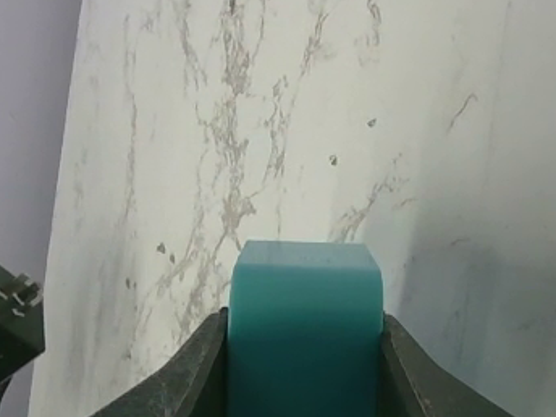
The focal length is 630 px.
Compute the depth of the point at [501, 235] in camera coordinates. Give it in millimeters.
154 millimetres.
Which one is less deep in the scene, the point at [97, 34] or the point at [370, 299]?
The point at [370, 299].
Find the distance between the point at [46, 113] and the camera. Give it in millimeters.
713 millimetres.
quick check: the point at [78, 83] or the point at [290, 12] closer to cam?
The point at [290, 12].
